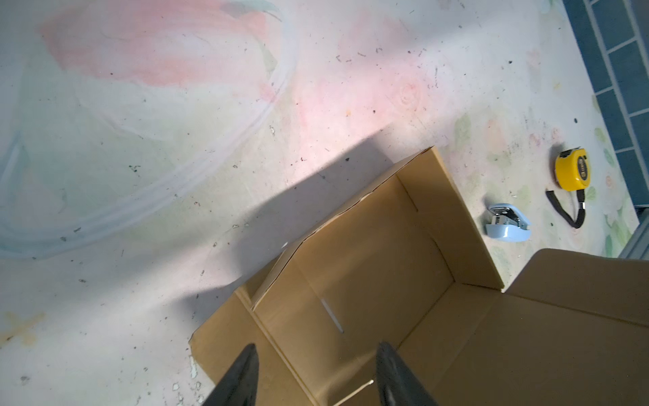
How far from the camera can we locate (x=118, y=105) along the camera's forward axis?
17.2 centimetres

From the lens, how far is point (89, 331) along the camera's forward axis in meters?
0.16

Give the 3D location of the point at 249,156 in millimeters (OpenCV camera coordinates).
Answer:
(-59, -54, 202)

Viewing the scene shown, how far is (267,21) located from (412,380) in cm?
27.9

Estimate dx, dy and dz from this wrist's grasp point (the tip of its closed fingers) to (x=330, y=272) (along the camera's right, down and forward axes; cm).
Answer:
(1.5, -0.5, 12.4)

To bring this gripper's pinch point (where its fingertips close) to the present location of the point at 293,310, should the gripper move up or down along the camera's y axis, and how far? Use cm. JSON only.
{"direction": "down", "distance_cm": 2.3}

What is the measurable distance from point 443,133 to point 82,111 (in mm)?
351

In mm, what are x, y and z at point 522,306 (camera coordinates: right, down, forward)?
(182, 68, 199)

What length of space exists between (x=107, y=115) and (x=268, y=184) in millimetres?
125

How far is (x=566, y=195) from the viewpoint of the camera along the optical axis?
0.37 metres

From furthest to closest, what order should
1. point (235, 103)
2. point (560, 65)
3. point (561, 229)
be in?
point (560, 65)
point (561, 229)
point (235, 103)

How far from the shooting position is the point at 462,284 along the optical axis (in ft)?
0.86

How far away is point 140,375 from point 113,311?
48 mm

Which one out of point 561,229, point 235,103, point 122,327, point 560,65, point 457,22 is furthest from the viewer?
point 560,65

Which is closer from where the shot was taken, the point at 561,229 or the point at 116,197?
the point at 116,197

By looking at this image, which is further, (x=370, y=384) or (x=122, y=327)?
(x=370, y=384)

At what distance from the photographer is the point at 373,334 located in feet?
0.75

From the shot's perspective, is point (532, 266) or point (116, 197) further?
point (532, 266)

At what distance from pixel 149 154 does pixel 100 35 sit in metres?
0.09

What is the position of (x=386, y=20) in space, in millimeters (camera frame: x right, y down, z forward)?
(82, -220, 266)

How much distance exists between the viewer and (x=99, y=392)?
0.16m

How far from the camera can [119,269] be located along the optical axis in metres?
0.17

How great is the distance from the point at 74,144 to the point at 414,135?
31.0 centimetres

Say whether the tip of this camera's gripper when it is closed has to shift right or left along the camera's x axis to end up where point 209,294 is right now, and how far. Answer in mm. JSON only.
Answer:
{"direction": "left", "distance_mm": 85}

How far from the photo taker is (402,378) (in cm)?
7.2

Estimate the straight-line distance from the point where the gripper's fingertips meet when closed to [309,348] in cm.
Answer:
12.5

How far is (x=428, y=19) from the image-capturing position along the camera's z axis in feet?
0.95
